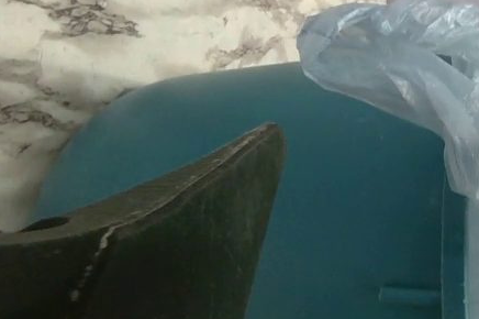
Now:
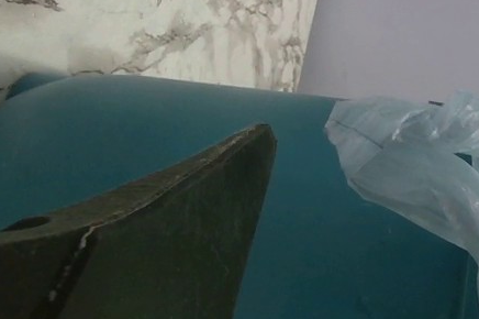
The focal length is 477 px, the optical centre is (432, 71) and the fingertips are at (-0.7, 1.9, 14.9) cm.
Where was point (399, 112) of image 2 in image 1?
[349, 10]
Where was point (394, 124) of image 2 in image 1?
[342, 19]
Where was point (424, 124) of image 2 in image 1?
[376, 19]
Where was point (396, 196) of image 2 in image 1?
[355, 83]
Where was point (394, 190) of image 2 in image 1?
[353, 78]
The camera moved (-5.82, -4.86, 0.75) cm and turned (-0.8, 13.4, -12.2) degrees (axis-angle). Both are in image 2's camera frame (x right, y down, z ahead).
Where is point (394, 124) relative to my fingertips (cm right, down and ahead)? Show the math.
Match in image 1: (342, 19)
Lens distortion: small
Without the rotation = (342, 19) rotated by (0.8, -13.4, 12.2) degrees = (235, -23)
Parallax in x = 235 - 394 = -159 px
Pixels from centre = 235 - 432 = -197 px
Depth = (focal length · move right - pixels from centre · move ahead) / parallax = (477 · (-5.82) - (-197) · 0.75) / (-159) = (-2776.14 - (-147.75)) / (-159) = -2628.39 / (-159) = 16.5 cm
Right of the camera = (x - centre x) · depth / focal length = (394 - 432) · 16.5 / 477 = -1.3 cm
Down from the camera = (y - centre y) · depth / focal length = (124 - 71) · 16.5 / 477 = 1.8 cm
From the fingertips = (right, down, depth) - fingertips = (-1.3, 1.8, 16.5) - (-0.7, 1.9, 14.9) = (-0.6, -0.1, 1.6) cm
Would the fingertips close on that exact spot? maybe
